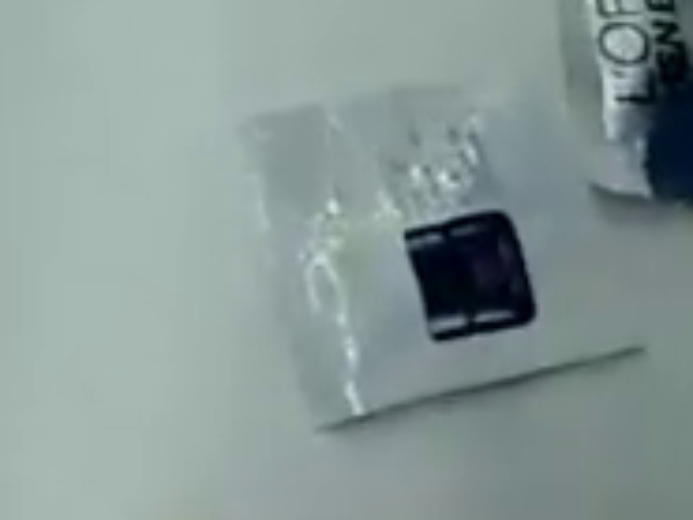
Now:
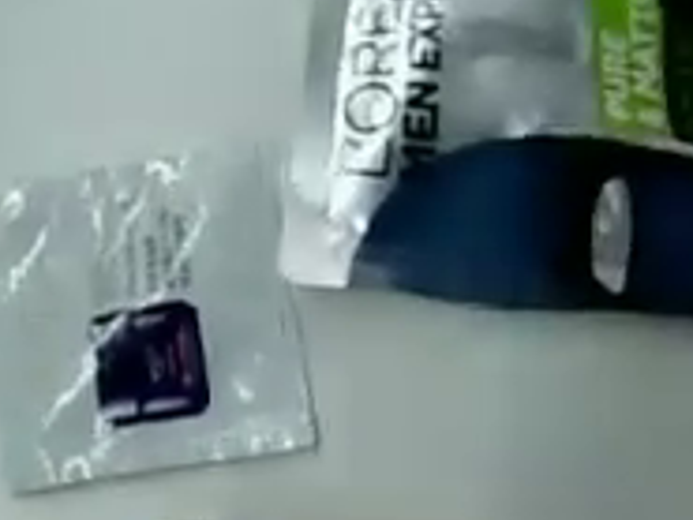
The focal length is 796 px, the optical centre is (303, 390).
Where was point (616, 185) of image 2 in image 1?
out of view
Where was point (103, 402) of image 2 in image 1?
[429, 317]
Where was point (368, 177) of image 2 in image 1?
[637, 103]
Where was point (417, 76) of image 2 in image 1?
[658, 17]
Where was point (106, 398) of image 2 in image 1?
[433, 312]
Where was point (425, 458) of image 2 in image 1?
out of view
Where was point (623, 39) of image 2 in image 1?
out of view
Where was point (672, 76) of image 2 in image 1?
out of view
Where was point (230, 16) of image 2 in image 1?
out of view
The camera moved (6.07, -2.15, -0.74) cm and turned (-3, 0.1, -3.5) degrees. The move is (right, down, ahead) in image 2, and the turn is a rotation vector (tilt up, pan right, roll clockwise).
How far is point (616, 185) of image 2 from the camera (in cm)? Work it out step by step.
In image 1: out of view, so can't triangulate
Estimated depth ≈ 15.1 cm
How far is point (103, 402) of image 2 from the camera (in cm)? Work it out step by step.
In image 1: (429, 317)
Lens distortion: small
With the camera's turn undone = (429, 317) rotated by (3, -0.1, 3.5) degrees = (434, 283)
Parallax in x = 434 - 103 = 331 px
Pixels from centre = 434 - 303 = 131 px
Depth = (focal length × move right - pixels from centre × move ahead) / parallax = (796 × 6.07 - 131 × (-0.74)) / 331 = (4831.72 - (-96.94)) / 331 = 4928.66 / 331 = 14.9 cm
